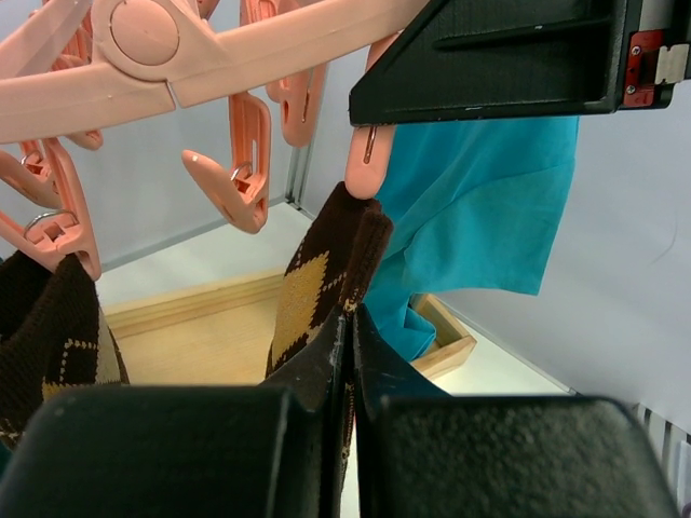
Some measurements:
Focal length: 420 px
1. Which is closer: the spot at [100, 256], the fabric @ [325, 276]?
the fabric @ [325, 276]
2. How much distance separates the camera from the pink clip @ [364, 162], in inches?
6.1 in
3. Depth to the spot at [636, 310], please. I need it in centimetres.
59.2 cm
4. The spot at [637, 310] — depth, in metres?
0.592 m
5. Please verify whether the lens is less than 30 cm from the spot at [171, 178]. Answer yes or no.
no
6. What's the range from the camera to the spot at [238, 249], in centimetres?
71.0 cm
